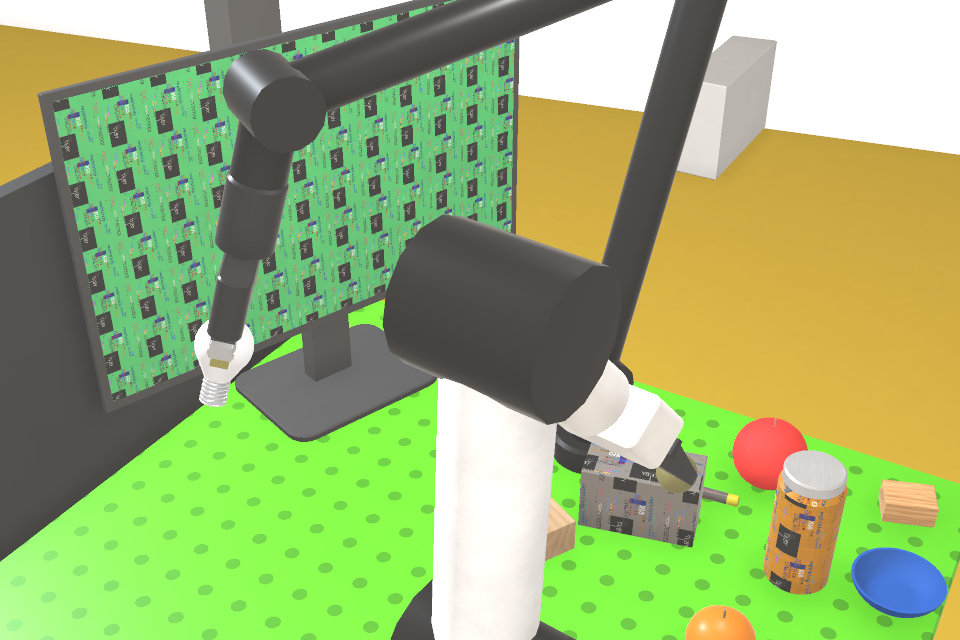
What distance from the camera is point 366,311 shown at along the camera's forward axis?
1668 mm

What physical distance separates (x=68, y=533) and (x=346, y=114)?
553 mm

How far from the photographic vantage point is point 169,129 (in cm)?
121.0

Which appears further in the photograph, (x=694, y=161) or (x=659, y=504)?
(x=694, y=161)

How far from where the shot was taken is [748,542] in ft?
4.183

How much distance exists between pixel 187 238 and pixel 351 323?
0.398 metres

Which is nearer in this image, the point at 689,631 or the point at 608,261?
the point at 689,631

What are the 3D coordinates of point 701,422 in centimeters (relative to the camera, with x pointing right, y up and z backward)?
(27.1, -12.5, -145.3)

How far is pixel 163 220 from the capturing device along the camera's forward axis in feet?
4.102

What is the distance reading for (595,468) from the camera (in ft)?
4.132

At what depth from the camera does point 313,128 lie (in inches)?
37.60

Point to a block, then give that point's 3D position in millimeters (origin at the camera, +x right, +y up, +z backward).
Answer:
[908, 503], at (465, -199, -1287)

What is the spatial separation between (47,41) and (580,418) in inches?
175.77

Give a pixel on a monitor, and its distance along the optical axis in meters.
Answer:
(333, 230), 1.408 meters

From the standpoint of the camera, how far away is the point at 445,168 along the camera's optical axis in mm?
1484

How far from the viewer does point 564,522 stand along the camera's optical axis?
4.082 feet

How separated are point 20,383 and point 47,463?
0.110 metres

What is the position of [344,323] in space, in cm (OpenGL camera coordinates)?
(-17.1, -0.4, -149.6)
